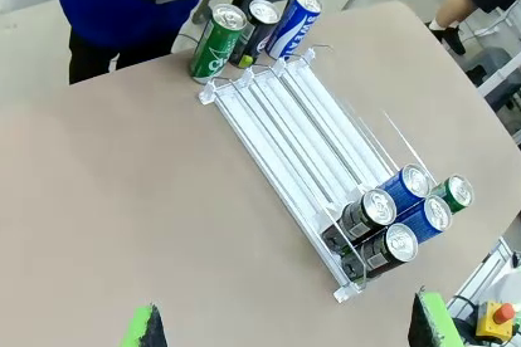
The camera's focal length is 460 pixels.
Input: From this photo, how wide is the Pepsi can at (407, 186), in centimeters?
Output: 5.9 cm
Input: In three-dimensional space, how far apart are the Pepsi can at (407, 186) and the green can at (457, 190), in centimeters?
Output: 10.0 cm
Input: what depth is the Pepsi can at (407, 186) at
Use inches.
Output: 23.1 in
